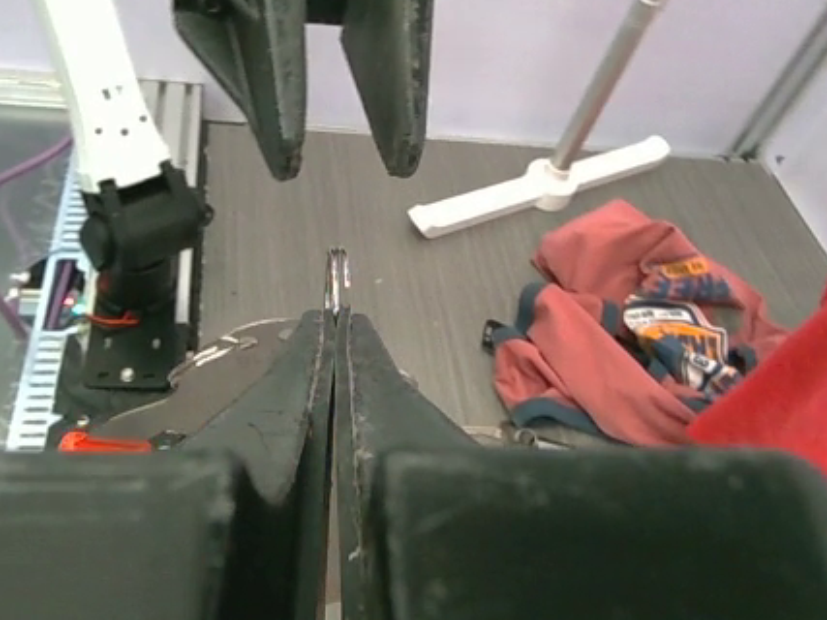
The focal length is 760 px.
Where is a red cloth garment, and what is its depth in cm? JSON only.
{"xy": [638, 332], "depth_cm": 67.6}
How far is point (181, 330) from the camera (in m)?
0.649
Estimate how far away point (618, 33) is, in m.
0.698
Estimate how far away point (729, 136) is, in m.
1.014
